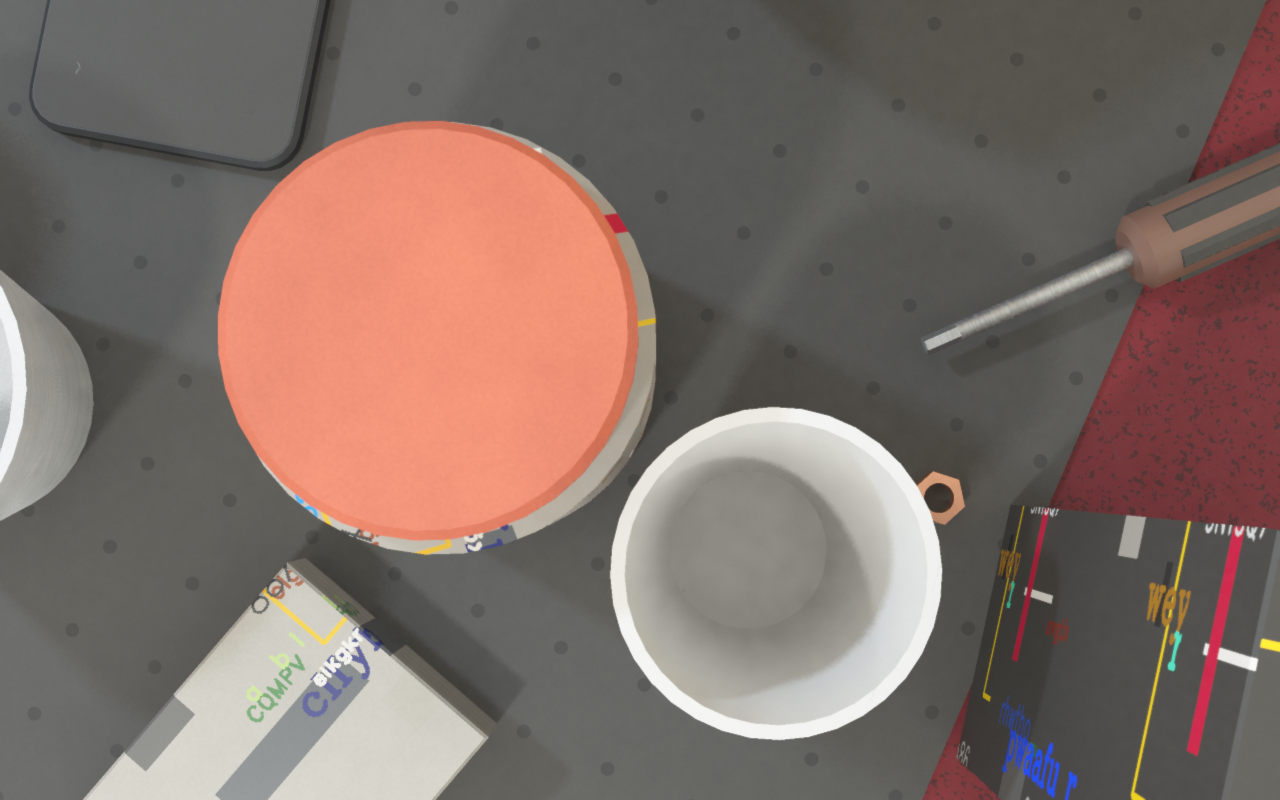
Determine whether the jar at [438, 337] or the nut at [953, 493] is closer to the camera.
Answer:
The jar.
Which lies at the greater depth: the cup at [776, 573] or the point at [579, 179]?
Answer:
The cup at [776, 573].
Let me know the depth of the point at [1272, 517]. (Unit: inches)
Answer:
Approximately 18.3 inches.
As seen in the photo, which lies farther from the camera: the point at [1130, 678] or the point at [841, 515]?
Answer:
The point at [841, 515].
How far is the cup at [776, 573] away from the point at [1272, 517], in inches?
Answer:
Approximately 5.5 inches.
